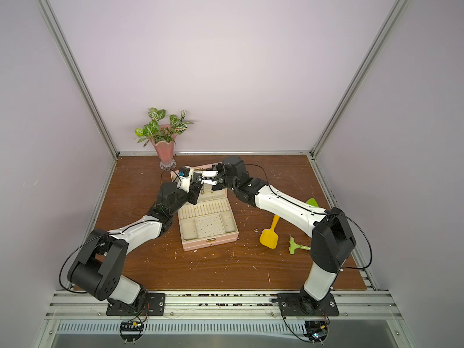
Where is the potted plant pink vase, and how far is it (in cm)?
(163, 137), 103.4 cm
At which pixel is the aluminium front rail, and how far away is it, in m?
(183, 304), 0.769 m
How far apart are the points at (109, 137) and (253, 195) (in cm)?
91.9
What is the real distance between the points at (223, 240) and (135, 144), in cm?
56.2
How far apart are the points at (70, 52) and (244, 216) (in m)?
1.001
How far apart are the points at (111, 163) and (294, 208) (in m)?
1.085
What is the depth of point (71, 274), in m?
0.452
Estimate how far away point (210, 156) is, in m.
1.233
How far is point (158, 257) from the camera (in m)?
0.863
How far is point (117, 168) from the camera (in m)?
1.185
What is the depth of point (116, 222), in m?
0.967
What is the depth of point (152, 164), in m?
1.190
